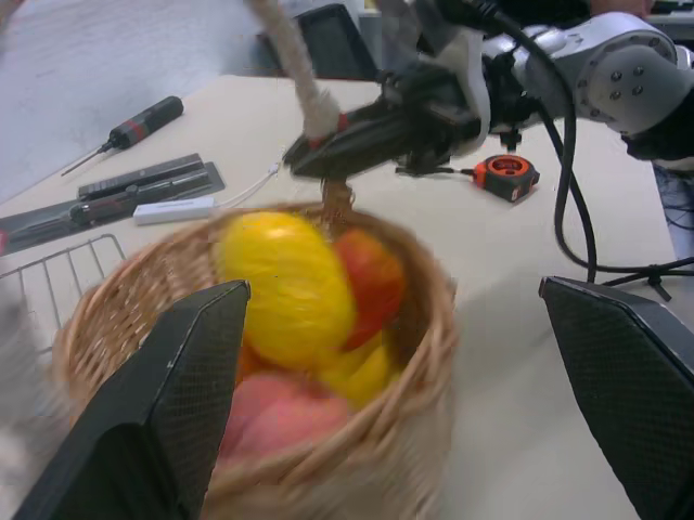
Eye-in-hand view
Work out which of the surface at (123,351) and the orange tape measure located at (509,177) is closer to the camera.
The surface at (123,351).

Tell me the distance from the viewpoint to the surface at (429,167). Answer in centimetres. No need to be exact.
About 26 cm.

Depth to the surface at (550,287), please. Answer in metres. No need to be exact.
About 0.10 m.

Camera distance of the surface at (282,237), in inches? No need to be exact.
About 8 in.

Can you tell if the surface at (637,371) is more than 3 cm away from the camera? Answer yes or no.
Yes.

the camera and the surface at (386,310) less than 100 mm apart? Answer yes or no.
No.

